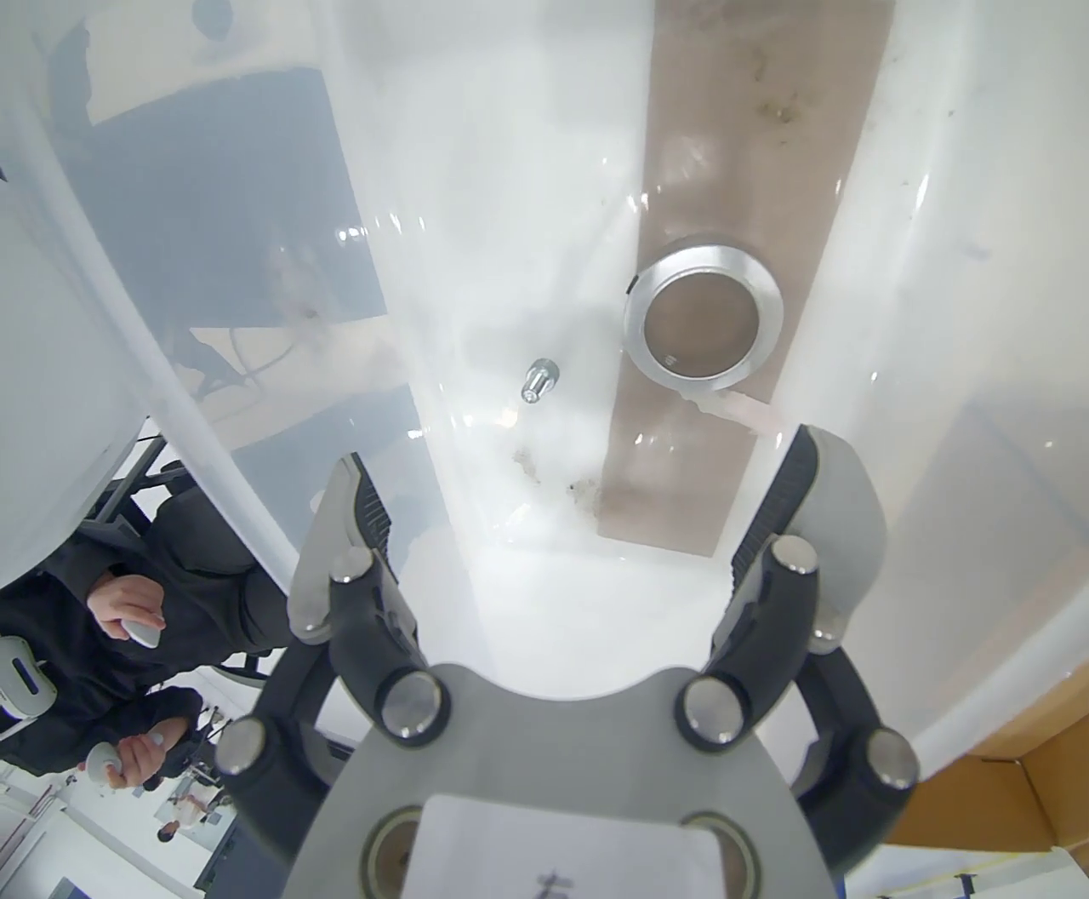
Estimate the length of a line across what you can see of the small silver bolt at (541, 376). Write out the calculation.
Actual size ≈ 2.0 cm
Edges: (525, 402), (552, 360)
Size in the image = sqrt((552 - 525)^2 + (402 - 360)^2) = 50 px
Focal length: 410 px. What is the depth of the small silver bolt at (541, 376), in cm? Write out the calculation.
Depth = focal length * actual size / size in the image = 410 * 2.0 / 50 = 16.4 cm
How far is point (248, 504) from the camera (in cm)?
10.1
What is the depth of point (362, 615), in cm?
7.4
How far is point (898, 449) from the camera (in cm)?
15.9
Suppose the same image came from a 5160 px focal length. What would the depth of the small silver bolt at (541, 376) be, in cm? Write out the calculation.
Depth = focal length * actual size / size in the image = 5160 * 2.0 / 50 = 206.4 cm
